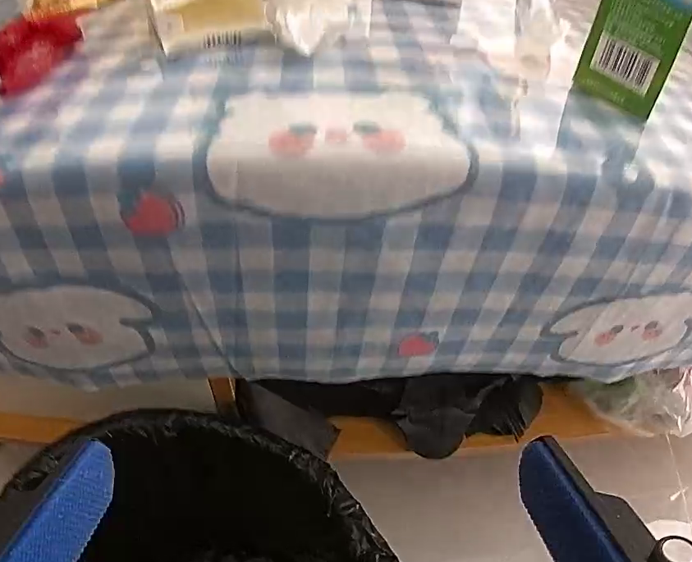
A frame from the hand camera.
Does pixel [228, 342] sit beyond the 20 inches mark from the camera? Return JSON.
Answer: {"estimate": false}
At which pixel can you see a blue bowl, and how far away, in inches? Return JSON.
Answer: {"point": null, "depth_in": null}
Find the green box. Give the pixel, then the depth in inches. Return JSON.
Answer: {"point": [634, 32], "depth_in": 8.0}
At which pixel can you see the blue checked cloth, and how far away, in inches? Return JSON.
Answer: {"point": [309, 262], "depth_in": 8.6}
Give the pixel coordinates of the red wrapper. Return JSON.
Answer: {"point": [22, 52]}
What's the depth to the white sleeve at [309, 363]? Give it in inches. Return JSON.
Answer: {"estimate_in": null}
